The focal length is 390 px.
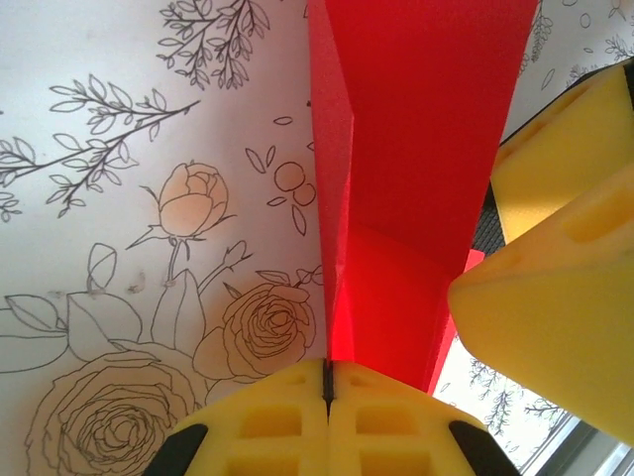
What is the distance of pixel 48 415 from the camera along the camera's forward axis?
85mm

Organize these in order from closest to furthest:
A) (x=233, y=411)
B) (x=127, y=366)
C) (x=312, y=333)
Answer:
(x=233, y=411), (x=127, y=366), (x=312, y=333)

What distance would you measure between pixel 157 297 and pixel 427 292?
0.07m

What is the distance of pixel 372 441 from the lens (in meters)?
0.06

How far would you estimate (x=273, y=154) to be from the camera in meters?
0.10

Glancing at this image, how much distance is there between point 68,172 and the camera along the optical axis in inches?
3.30

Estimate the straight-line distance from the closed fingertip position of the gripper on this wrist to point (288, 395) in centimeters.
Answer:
2.3

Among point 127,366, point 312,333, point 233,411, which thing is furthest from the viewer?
point 312,333

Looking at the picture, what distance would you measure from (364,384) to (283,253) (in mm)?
43

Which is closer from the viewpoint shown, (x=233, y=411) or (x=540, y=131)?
(x=233, y=411)

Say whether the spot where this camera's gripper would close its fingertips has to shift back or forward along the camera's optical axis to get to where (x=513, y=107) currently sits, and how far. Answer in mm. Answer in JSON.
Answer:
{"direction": "forward", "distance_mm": 47}

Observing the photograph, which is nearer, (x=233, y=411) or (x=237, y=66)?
(x=233, y=411)

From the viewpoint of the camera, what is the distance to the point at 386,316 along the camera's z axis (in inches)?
4.06

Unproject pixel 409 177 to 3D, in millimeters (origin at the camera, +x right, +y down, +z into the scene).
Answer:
(22, -15, 95)

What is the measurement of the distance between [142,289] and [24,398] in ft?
0.11

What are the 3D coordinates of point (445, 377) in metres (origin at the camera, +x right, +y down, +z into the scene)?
(0.043, 0.048, 0.134)

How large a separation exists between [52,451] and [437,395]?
11.1 cm

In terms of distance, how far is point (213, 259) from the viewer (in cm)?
9.8

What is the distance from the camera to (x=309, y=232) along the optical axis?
4.28 inches

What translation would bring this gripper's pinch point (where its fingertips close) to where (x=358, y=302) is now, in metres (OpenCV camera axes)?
(0.009, -0.017, 0.013)

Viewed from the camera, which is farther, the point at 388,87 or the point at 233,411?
the point at 388,87

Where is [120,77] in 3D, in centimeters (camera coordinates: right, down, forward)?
(-4.5, -3.6, 8.7)

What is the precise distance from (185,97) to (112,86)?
1.6 centimetres

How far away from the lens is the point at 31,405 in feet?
0.27

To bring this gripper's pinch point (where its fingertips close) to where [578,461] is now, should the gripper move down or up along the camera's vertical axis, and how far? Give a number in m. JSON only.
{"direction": "down", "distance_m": 0.064}

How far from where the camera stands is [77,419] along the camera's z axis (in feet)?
0.29

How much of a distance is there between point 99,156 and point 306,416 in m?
0.07
